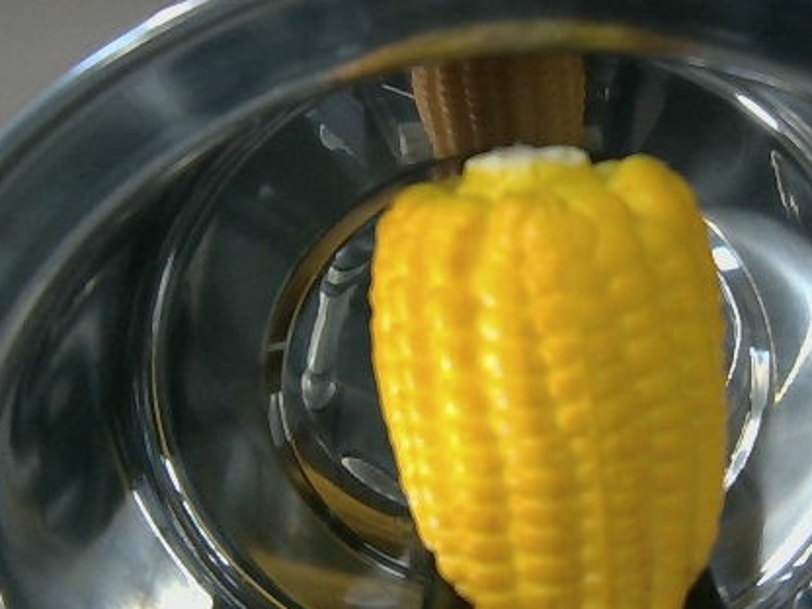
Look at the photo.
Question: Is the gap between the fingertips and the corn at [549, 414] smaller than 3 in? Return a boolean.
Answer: true

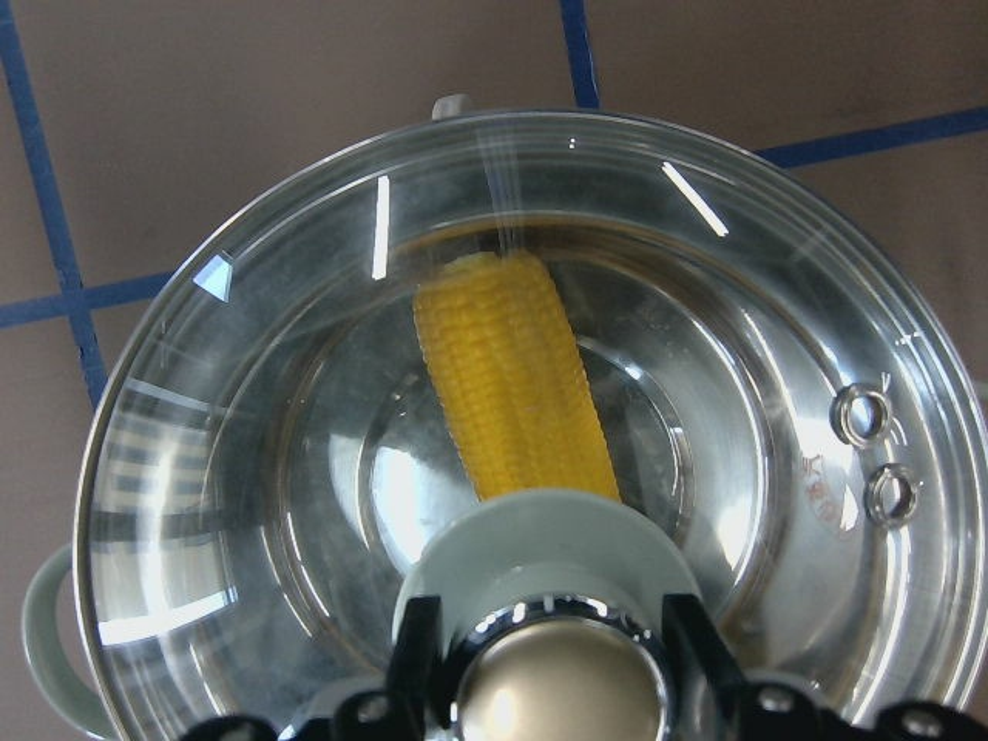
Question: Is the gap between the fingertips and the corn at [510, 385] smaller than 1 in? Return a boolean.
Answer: false

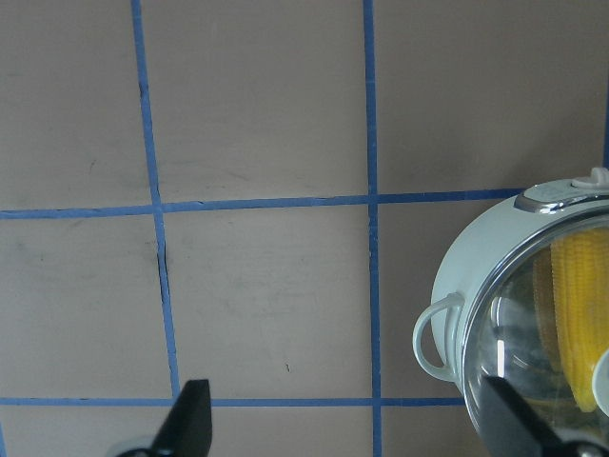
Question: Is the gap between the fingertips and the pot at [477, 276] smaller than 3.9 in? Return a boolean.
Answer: false

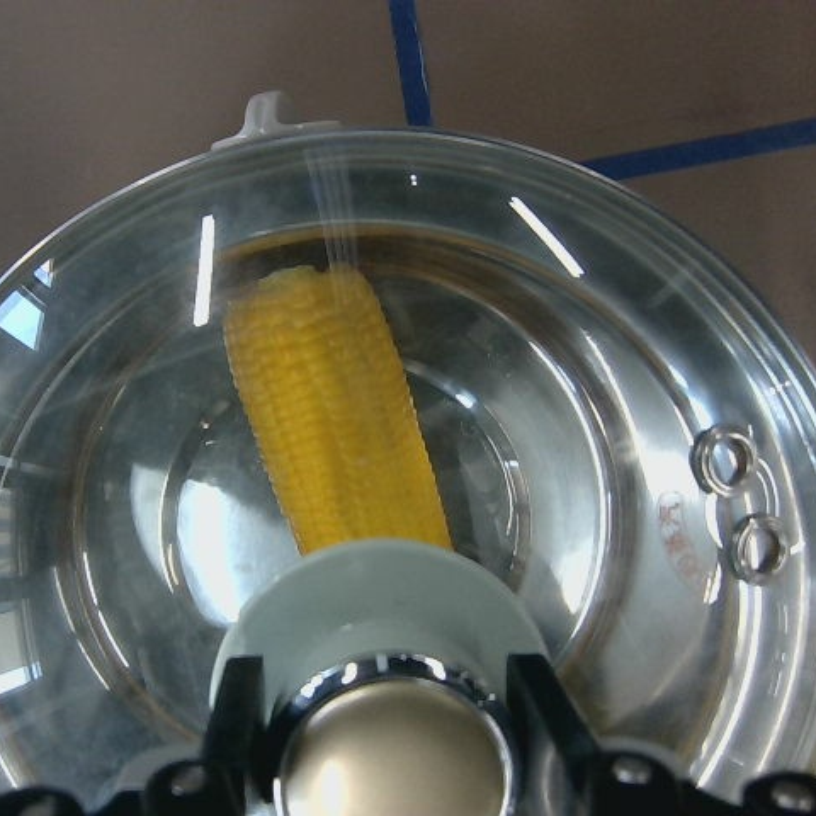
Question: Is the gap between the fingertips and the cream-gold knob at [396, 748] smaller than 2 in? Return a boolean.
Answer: true

